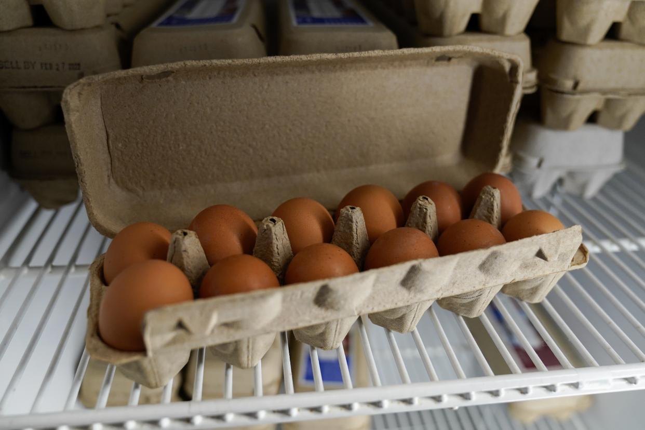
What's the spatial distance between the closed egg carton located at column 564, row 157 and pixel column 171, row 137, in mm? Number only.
320
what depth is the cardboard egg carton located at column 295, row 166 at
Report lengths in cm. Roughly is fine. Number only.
51
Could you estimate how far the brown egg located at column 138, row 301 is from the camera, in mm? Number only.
352
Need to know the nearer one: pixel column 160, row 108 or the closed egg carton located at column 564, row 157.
pixel column 160, row 108
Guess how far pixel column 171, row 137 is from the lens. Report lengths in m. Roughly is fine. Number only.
0.47
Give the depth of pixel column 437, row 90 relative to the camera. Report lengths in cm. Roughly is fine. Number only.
51
